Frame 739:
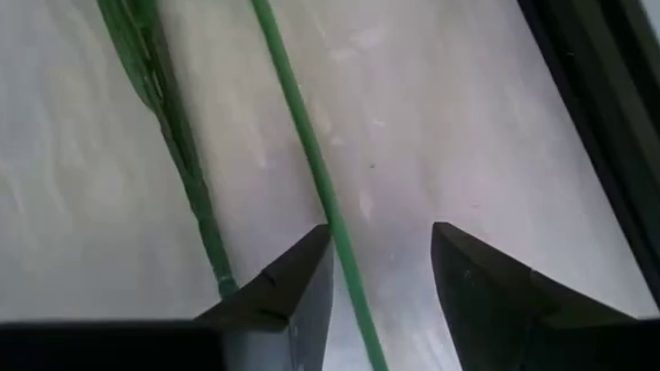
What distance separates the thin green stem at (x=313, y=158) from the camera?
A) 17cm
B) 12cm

B

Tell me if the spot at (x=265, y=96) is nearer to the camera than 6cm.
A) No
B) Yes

A

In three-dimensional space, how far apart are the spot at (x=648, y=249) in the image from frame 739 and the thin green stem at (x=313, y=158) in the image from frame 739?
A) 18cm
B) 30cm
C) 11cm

C

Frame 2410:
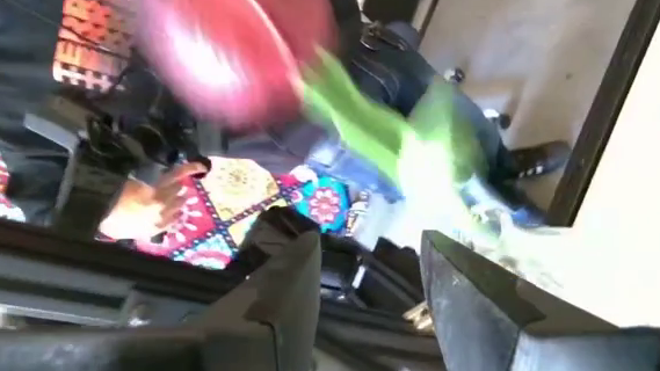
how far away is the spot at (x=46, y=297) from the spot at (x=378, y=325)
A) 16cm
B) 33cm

A

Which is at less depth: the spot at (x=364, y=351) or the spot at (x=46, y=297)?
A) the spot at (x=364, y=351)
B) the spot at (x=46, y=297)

B

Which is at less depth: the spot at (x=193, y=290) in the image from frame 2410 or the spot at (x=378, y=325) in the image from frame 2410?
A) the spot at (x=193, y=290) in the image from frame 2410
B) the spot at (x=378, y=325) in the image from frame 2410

A

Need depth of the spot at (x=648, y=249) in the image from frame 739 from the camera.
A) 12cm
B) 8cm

A

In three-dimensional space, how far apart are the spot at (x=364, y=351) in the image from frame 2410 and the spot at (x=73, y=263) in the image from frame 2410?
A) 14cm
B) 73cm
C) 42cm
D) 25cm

A

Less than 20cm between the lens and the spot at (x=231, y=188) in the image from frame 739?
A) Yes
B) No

A

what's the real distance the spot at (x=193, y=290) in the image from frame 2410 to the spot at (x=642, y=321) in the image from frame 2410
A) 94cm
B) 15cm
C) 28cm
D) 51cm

C

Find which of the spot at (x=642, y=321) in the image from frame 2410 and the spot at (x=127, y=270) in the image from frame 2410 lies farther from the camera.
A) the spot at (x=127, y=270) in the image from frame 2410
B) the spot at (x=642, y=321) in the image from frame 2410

B

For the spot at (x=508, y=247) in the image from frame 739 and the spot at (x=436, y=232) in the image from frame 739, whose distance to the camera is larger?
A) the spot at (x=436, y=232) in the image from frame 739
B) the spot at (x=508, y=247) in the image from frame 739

B

